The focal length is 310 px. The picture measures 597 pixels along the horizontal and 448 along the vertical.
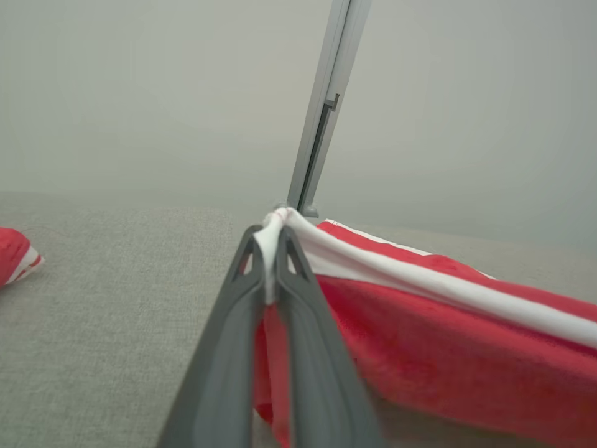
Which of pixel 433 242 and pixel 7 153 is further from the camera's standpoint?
pixel 7 153

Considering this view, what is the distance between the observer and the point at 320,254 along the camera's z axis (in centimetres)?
11.6

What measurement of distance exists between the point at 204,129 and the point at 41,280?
17.89 inches

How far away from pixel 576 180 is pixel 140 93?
105.8 cm

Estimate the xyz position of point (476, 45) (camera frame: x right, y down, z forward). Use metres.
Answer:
(0.351, -0.354, 0.603)

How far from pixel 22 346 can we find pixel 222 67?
0.533 meters

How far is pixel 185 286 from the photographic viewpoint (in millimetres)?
249

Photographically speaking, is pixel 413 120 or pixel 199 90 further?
pixel 413 120

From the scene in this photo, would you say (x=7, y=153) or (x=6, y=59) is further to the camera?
(x=7, y=153)

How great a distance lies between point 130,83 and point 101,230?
386mm

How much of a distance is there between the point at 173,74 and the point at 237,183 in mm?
250

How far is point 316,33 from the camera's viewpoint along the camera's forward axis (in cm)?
55.4

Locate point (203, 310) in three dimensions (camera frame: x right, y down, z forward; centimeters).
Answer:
(-7.3, 6.7, 23.2)

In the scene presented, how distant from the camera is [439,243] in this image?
43.6 cm

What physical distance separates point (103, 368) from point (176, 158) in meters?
0.525

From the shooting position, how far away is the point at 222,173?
2.172 feet

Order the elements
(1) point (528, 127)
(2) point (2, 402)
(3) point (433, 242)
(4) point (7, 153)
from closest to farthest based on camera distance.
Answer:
(2) point (2, 402) → (3) point (433, 242) → (4) point (7, 153) → (1) point (528, 127)

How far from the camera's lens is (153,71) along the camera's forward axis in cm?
54.0

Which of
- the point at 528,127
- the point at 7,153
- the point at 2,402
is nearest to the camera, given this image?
the point at 2,402

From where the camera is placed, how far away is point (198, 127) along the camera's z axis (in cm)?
60.3

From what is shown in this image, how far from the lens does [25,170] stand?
58.8 centimetres

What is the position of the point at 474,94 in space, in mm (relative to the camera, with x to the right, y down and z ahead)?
(372, -274, 654)

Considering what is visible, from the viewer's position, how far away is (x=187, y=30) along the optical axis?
1.692 ft
